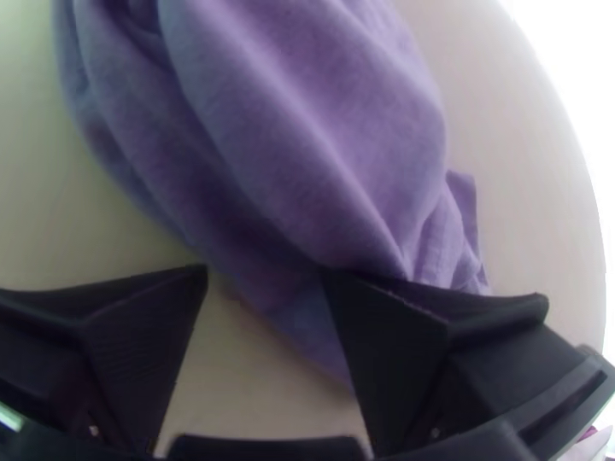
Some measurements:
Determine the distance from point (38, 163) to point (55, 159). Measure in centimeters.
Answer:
My estimate is 1.2 centimeters.
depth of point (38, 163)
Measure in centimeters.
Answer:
Approximately 9.5 centimeters.
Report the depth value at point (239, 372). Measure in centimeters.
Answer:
Roughly 11.4 centimeters from the viewpoint.
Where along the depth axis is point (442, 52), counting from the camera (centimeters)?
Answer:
It's roughly 15.7 centimeters from the lens.
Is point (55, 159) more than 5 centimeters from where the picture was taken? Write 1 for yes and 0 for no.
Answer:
1
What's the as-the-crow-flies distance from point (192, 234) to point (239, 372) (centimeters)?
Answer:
6.4 centimeters or so.
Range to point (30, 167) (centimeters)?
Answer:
Somewhere near 9.4 centimeters.
